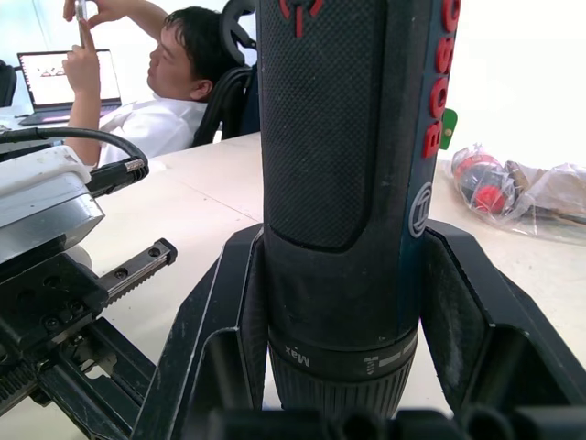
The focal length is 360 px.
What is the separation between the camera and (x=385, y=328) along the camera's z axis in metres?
0.077

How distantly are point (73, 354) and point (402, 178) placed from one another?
13.0 centimetres

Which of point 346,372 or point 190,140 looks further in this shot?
point 190,140

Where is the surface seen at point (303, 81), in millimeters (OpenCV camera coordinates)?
(1, -24, 61)

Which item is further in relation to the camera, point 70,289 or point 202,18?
point 202,18

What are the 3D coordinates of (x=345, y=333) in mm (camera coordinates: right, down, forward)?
(11, 24, 76)

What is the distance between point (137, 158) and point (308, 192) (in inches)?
4.33

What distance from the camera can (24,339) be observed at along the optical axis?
0.121m

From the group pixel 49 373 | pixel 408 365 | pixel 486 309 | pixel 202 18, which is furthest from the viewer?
pixel 202 18

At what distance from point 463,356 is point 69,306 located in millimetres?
131

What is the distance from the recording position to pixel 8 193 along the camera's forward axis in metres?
0.093

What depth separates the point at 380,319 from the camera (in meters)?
0.075

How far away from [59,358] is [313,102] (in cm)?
12.8

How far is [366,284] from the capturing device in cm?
7.1

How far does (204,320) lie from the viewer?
61 millimetres

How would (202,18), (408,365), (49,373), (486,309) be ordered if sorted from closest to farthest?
(486,309) < (408,365) < (49,373) < (202,18)

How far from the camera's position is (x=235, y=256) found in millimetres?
76

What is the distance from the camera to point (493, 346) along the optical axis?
5.9cm

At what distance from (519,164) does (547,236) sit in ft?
0.444

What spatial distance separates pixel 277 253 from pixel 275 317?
0.018 m

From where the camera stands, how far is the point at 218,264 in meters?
0.074

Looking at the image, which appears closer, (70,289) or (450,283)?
(450,283)

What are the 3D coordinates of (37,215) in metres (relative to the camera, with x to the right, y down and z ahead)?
(-0.071, -0.001, 0.097)
